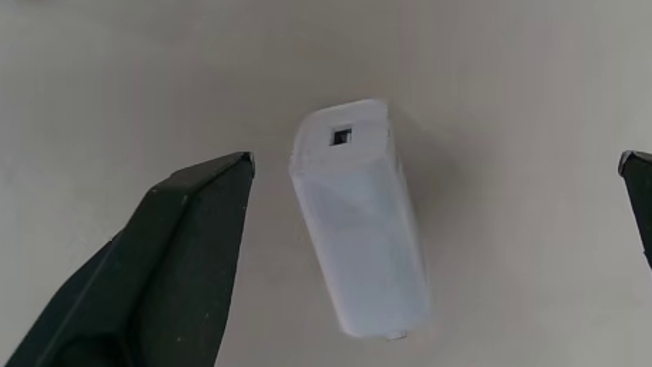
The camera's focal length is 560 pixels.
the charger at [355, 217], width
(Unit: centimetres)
2.3 centimetres
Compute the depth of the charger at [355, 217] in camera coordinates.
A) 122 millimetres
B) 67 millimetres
A
